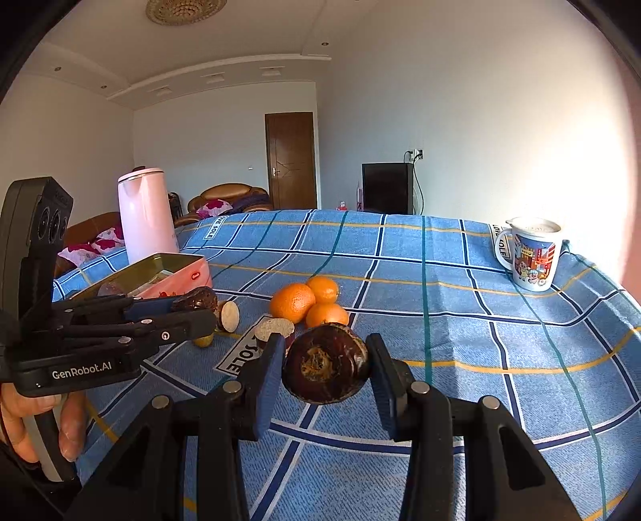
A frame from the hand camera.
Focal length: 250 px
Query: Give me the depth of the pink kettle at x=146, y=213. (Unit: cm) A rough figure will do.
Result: About 42 cm
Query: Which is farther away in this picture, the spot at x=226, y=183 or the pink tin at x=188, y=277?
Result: The spot at x=226, y=183
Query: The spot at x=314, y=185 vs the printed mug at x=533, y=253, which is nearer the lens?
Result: The printed mug at x=533, y=253
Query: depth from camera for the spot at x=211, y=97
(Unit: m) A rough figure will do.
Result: About 3.18 m
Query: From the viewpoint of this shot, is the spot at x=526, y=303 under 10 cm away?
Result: Nope
